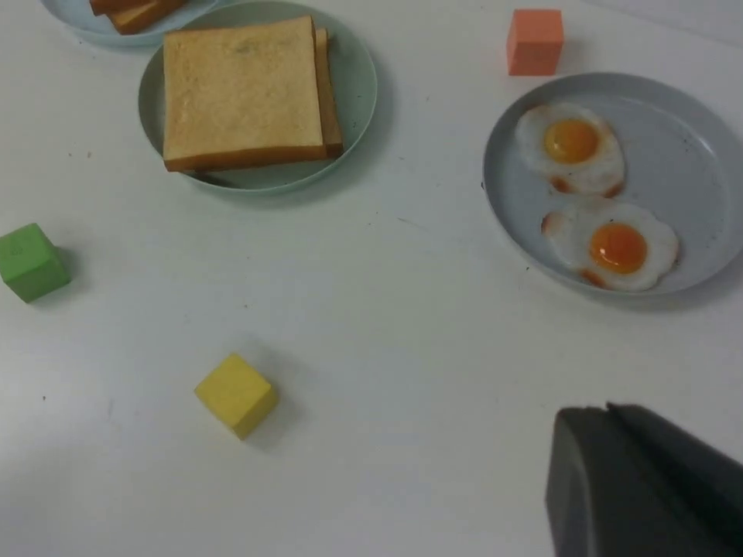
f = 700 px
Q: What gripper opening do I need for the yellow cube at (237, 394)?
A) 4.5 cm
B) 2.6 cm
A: A
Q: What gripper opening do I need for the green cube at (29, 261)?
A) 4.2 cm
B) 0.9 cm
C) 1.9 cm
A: A
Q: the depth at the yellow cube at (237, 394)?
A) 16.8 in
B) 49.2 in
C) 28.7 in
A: A
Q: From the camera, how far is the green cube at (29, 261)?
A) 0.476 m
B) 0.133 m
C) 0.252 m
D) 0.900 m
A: A
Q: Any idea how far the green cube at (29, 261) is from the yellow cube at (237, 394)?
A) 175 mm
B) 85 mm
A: A
